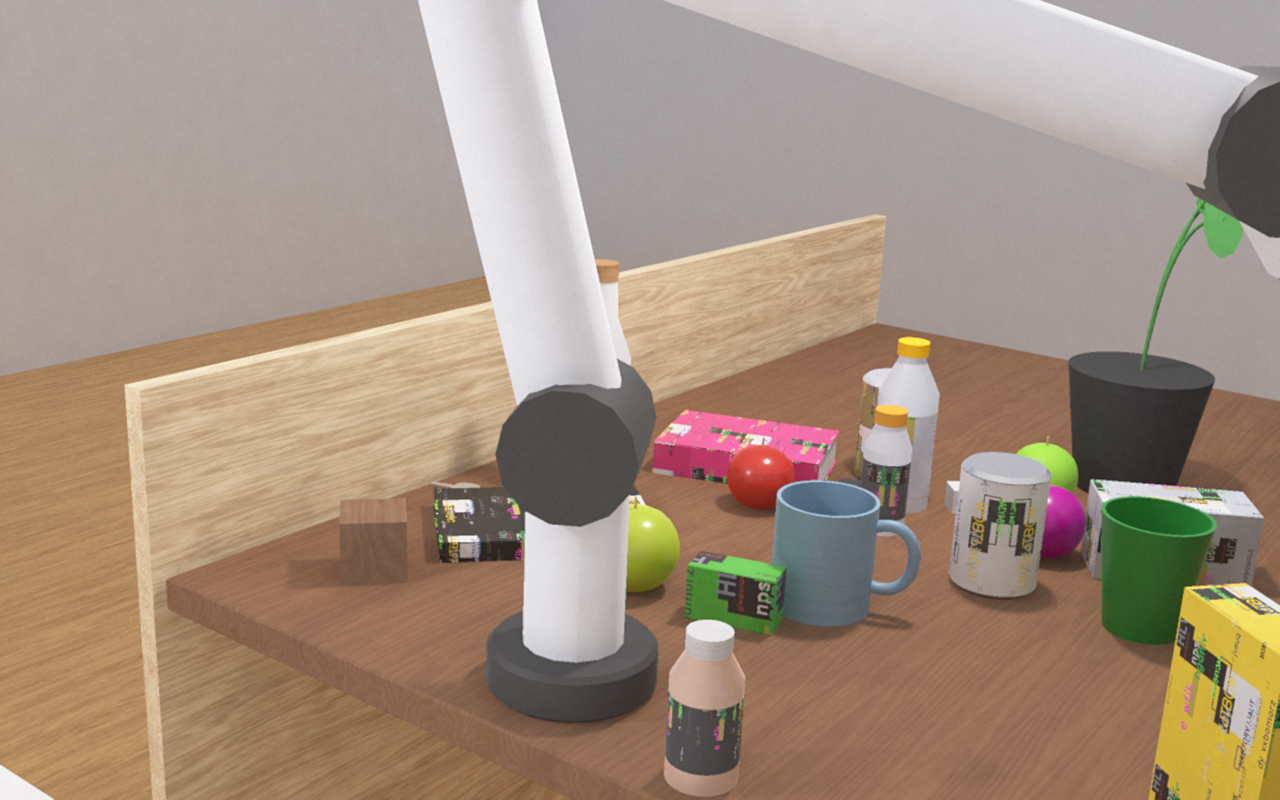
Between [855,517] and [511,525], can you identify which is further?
[511,525]

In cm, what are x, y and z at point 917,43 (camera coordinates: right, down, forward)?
(16.4, -21.1, 81.8)

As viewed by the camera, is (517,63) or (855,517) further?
(855,517)

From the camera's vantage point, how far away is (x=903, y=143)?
15.206 ft

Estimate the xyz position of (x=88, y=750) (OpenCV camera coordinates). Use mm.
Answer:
(-834, 530, 2095)

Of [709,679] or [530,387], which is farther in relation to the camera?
[530,387]

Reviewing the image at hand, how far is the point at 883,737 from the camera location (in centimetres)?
95.1

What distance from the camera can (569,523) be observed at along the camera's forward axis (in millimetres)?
916

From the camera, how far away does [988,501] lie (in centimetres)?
115.3

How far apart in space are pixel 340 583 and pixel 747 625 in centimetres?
33.8

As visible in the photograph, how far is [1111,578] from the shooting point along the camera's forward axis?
1.110 m

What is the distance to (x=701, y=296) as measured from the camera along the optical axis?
173.0 cm

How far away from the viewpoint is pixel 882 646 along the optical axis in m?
1.083

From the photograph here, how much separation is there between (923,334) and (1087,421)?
0.678 metres

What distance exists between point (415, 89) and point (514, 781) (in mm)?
3772

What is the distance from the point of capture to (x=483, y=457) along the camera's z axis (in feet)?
4.766

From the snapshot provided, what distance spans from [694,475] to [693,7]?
26.03 inches
